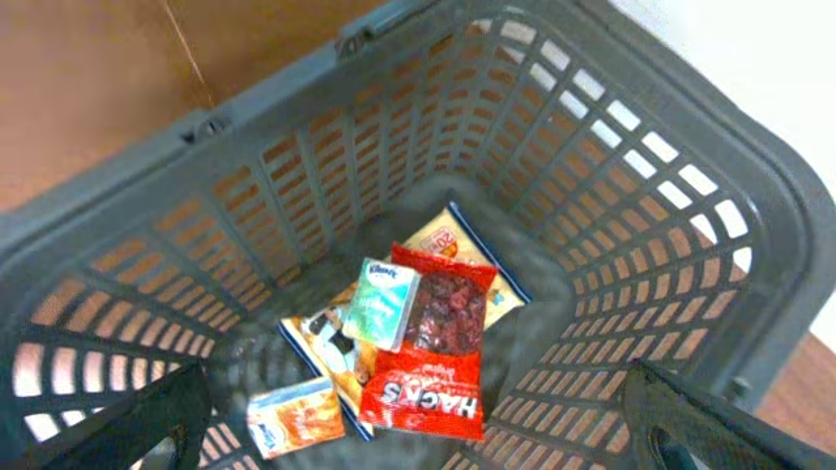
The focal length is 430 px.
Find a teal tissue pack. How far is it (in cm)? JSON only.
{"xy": [380, 303], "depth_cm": 37.3}
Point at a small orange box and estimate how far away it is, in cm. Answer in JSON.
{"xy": [294, 418], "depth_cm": 36.3}
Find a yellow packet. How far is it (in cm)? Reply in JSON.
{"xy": [450, 246], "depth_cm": 44.8}
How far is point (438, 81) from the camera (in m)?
0.352
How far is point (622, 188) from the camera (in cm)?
35.5
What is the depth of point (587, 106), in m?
0.327
